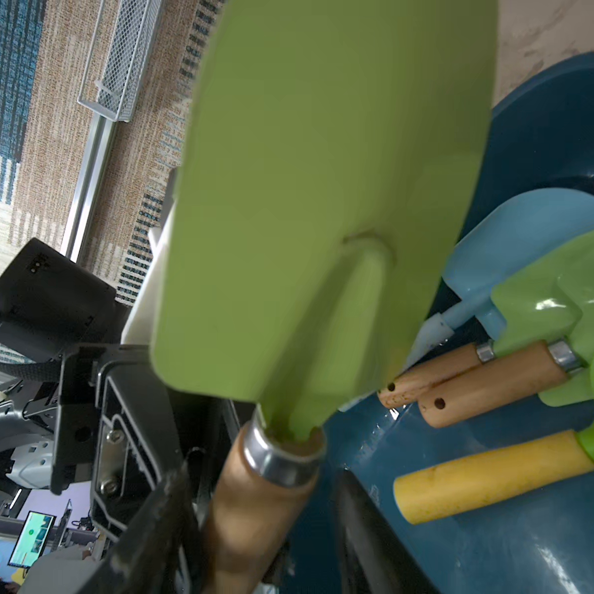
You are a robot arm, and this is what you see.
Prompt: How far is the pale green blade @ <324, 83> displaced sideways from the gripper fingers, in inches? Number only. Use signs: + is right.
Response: +0.4

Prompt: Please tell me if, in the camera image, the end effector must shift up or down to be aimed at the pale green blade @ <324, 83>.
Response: up

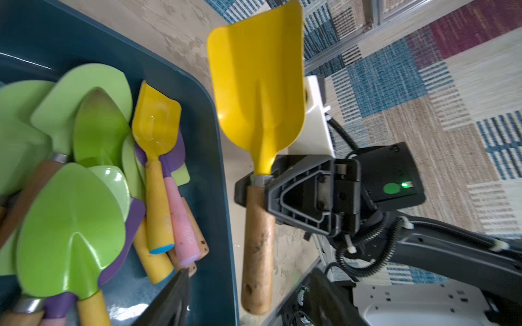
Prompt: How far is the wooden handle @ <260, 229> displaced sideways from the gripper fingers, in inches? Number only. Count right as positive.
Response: +0.2

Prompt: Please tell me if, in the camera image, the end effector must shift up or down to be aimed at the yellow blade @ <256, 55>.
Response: up

